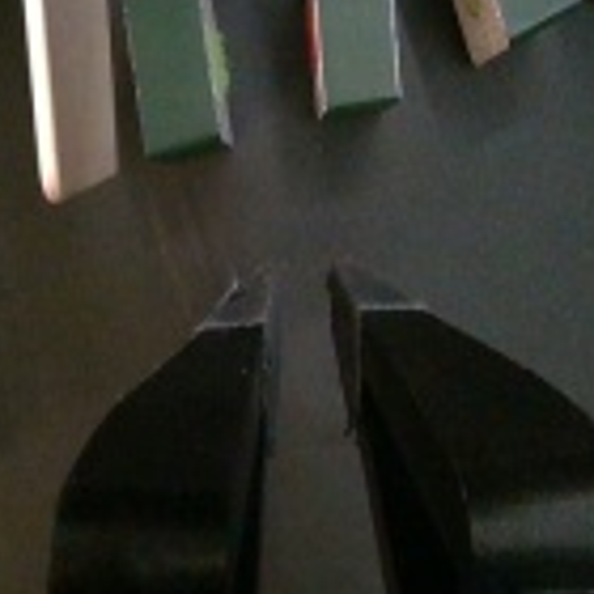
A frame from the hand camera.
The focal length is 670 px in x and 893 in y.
Depth comparison of point (392,320) and point (409,74): the farther is point (409,74).
Comparing point (574,468) and point (409,86), the more distant object is point (409,86).
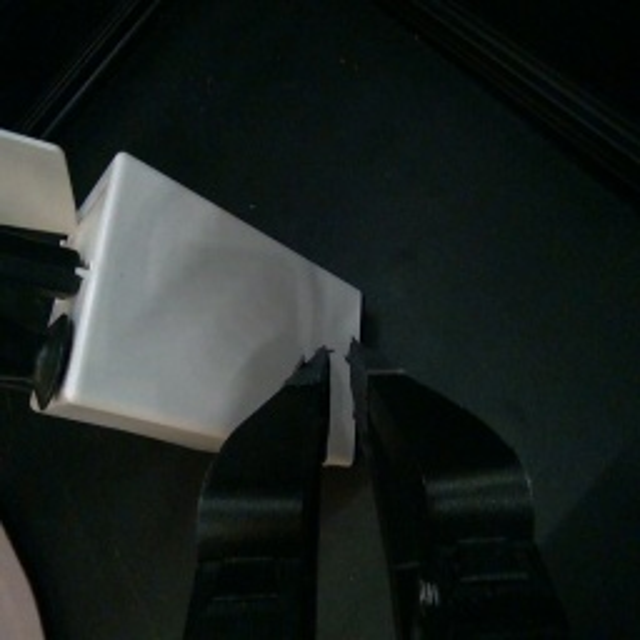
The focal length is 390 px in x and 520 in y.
Depth comparison of point (288,283) and point (498,261): the farther is point (498,261).
Comparing point (523,501) and point (361,198), the more distant object is point (361,198).
